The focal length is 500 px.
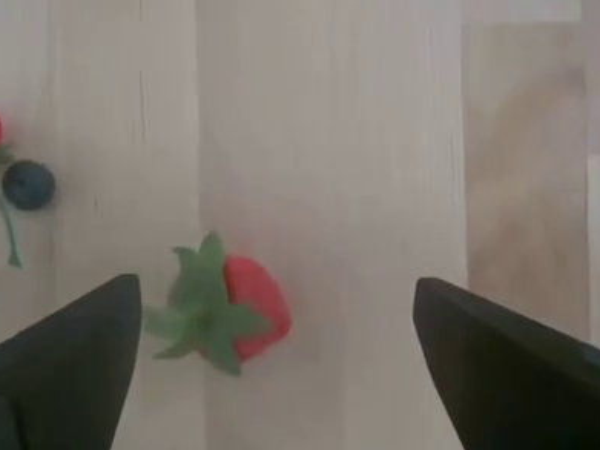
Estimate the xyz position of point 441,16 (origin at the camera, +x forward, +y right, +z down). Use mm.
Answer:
(187, 50, -76)

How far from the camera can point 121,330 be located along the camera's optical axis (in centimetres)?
8.9

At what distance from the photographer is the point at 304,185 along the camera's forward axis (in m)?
0.17

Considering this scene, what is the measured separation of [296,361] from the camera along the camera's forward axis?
173 millimetres

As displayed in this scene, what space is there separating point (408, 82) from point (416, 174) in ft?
0.11

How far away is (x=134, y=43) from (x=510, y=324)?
13.9 centimetres

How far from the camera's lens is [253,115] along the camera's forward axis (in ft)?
0.56

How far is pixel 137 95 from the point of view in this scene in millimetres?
160

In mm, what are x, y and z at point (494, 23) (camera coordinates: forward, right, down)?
(192, 71, -74)

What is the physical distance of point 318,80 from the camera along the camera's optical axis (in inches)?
6.91

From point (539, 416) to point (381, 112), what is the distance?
0.13m

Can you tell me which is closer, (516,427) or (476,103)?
(516,427)

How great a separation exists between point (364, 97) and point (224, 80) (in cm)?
5.0

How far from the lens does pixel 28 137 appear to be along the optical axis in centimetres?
15.2

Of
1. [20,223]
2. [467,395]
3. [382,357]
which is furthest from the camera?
[382,357]

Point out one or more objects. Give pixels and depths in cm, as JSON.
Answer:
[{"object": "strawberry", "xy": [230, 309], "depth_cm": 15.0}]

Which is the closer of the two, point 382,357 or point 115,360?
point 115,360

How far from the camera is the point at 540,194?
0.20 meters
